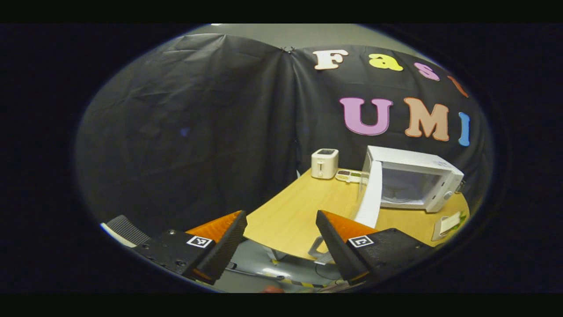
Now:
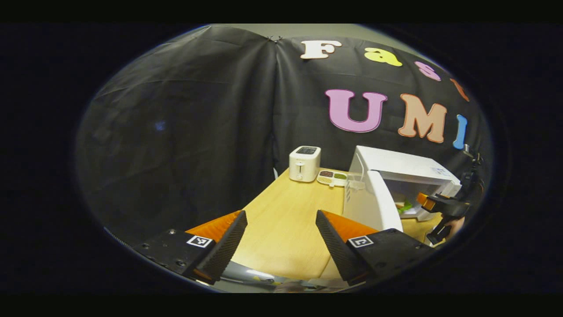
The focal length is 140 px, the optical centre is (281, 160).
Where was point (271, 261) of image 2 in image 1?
[295, 236]
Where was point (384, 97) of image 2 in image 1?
[390, 102]
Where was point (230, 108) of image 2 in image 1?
[260, 115]
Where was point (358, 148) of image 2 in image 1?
[368, 147]
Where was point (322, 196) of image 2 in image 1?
[339, 191]
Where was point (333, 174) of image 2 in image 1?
[349, 172]
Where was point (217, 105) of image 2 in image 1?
[249, 113]
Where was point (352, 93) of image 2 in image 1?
[362, 100]
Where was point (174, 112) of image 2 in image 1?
[214, 118]
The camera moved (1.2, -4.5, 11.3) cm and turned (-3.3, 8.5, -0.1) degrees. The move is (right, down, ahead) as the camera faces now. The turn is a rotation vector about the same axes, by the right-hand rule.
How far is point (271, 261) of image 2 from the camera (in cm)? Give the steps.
Same point in image 1: (295, 236)
Lens distortion: too large to triangulate
Depth by eye ≈ 25.2 cm
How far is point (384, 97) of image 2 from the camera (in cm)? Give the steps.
Same point in image 1: (390, 102)
Lens distortion: too large to triangulate
Depth by eye ≈ 49.7 cm
